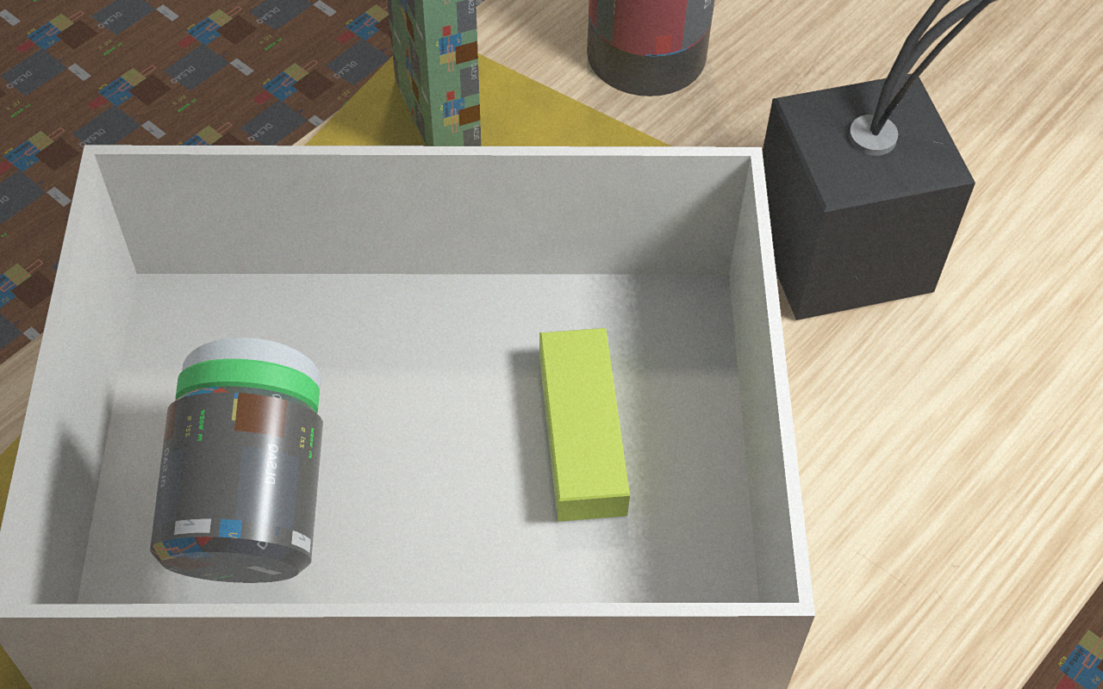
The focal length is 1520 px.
Prompt: How much extra depth does the point at (283, 71) have over the jar at pixel (239, 473)?
Response: Approximately 157.9 centimeters

Prompt: How much extra depth does the point at (321, 28) have over the block at pixel (582, 425)?
Response: Approximately 147.9 centimeters

Prompt: Quick one: the point at (320, 515) or the point at (370, 142), which is farther out from the camera?
Response: The point at (370, 142)

Prompt: Depth reading at the point at (135, 238)?
Response: Approximately 95.7 centimeters

Prompt: quick q: the point at (815, 442) under 40 centimeters from the cam?
Response: No

Prompt: How far is the point at (815, 356) from me, looking through this camera?
Response: Approximately 96.4 centimeters

Prompt: how far the block at pixel (582, 425) from the jar at pixel (239, 473)
Response: Approximately 23.0 centimeters

